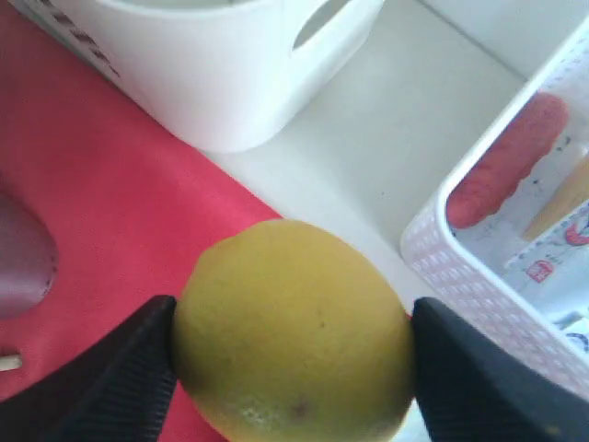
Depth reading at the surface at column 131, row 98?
around 25.7 cm

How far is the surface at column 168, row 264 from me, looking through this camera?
around 24.7 cm

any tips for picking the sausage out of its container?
Come in from above and grip it lightly across its narrow width, keeping clear of the container wall.

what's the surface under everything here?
white surface, partly covered in red

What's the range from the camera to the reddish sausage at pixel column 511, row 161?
around 24.8 cm

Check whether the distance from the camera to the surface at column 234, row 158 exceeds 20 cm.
yes

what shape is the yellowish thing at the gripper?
rounded, roughly ball-like

